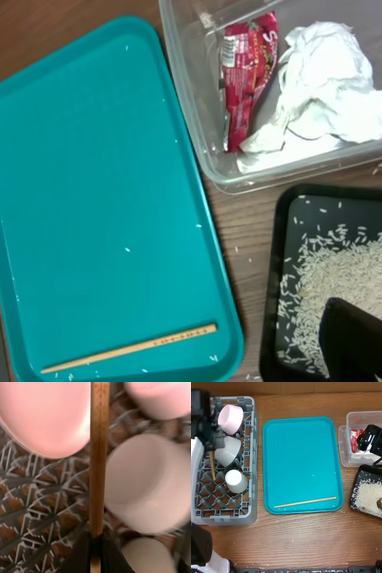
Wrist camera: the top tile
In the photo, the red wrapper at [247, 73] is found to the right of the gripper.
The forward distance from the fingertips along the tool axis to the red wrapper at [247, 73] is 0.27 m.
